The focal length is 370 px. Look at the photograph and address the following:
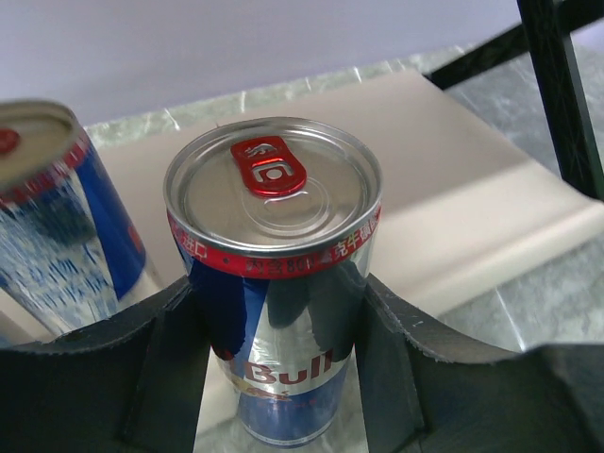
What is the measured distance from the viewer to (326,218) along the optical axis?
0.266 feet

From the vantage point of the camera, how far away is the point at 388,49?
474mm

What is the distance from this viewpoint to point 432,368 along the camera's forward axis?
5.7cm

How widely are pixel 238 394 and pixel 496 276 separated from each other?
0.638 feet

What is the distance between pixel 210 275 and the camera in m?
0.083

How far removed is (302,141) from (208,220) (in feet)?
0.119

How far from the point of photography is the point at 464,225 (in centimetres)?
26.5

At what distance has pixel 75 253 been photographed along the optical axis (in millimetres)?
128

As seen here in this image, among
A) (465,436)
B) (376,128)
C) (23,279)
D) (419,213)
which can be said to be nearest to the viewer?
(465,436)

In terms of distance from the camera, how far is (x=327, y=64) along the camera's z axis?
456mm

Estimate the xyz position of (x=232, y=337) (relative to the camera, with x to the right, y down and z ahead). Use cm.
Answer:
(-1.8, 2.9, 10.0)

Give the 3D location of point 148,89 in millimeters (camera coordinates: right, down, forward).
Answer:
(-163, -150, 394)

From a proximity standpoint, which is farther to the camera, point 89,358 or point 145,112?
point 145,112

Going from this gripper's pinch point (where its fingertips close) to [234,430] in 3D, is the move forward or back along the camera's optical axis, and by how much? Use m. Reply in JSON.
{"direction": "forward", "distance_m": 0.054}

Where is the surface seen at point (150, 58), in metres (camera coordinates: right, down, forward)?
(-0.153, -0.174, 0.372)

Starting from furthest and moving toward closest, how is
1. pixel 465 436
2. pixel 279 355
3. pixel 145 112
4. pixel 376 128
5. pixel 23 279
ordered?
pixel 145 112
pixel 376 128
pixel 23 279
pixel 279 355
pixel 465 436

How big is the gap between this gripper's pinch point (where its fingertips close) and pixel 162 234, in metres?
0.148

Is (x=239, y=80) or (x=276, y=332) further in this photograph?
(x=239, y=80)

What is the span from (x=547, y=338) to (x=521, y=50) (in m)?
0.239

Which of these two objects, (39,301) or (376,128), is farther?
(376,128)

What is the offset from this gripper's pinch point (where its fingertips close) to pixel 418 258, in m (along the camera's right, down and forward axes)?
(0.085, 0.002, 0.098)

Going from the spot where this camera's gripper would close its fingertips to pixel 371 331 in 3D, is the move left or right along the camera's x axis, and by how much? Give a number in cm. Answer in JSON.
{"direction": "right", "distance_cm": 2.6}

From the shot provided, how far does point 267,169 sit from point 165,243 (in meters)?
0.191

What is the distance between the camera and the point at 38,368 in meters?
0.046

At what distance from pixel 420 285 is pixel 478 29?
0.456 m

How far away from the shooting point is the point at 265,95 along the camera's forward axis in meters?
0.429

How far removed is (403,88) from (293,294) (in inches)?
14.35
